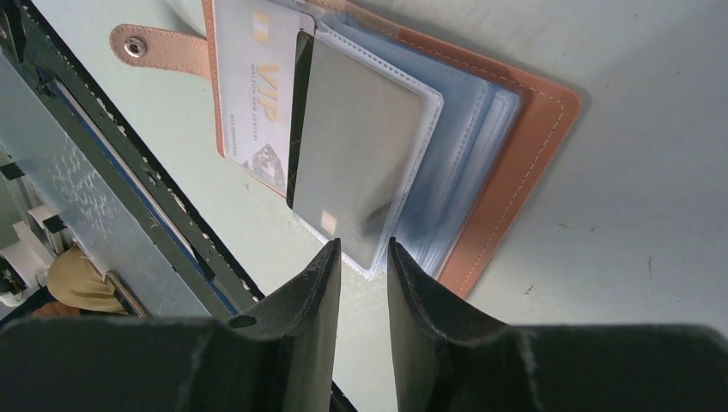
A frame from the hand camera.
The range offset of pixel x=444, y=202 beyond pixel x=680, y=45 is 1.9 inches.
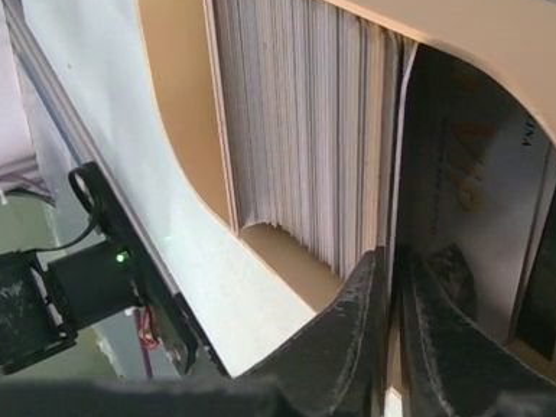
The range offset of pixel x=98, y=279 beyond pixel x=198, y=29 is 12.4 inches.
